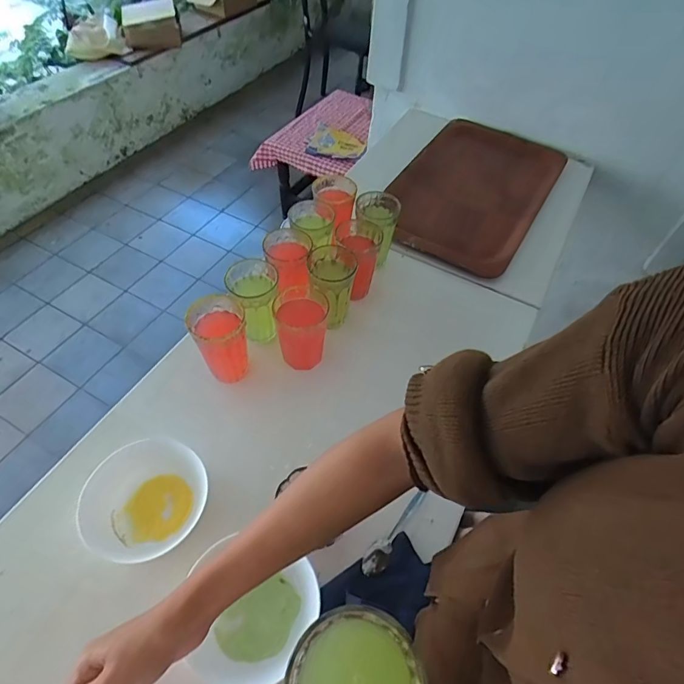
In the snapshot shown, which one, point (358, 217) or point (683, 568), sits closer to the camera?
point (683, 568)

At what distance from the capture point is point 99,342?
169.6 centimetres

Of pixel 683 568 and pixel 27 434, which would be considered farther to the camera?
pixel 27 434

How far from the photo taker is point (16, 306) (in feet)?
6.05

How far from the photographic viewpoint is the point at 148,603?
500 millimetres

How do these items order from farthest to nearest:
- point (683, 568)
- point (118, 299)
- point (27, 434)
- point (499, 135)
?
1. point (118, 299)
2. point (27, 434)
3. point (499, 135)
4. point (683, 568)

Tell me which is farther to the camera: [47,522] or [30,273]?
[30,273]

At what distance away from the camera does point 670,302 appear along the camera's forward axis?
8.02 inches

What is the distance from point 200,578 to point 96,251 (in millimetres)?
2089

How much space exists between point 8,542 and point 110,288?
1589 mm

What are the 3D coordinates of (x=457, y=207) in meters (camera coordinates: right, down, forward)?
(0.266, -0.311, 1.013)

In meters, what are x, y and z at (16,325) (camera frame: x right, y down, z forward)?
(-1.321, -0.068, 1.776)

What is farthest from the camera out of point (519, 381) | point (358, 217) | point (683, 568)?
point (358, 217)

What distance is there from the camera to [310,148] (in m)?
1.88

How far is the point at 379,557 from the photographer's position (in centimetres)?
55.0

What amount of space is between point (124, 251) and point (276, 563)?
2.07m

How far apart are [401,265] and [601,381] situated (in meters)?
0.69

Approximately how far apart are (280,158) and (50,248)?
3.963 ft

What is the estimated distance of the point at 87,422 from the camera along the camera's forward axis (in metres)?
1.52

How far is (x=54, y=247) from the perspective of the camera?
2.11m

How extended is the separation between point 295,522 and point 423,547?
27.6 cm

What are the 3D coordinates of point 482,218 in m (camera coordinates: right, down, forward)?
(0.334, -0.295, 1.046)

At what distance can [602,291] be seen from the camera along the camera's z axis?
1484 mm
